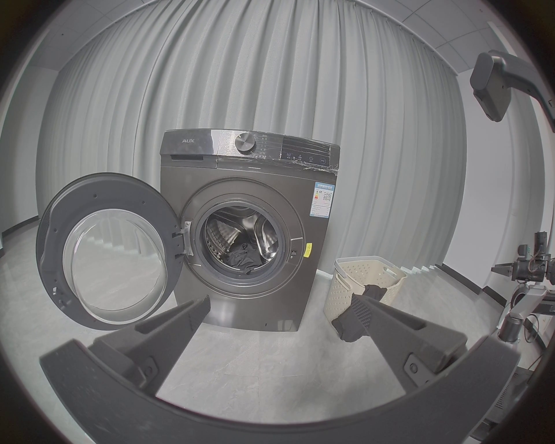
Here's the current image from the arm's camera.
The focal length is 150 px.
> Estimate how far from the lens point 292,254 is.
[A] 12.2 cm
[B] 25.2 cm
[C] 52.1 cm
[C]
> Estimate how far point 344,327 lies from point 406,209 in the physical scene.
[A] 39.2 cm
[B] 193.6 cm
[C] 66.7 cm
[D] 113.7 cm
[D]
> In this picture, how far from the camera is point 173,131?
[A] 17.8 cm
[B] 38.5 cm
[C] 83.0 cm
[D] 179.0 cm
[B]
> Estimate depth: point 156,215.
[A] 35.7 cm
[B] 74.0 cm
[A]
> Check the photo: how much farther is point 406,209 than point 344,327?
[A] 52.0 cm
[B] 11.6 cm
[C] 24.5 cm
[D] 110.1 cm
[A]
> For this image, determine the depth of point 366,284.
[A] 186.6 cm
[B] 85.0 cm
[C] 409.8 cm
[B]
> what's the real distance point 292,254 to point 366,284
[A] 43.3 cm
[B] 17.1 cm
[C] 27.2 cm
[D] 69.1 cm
[D]
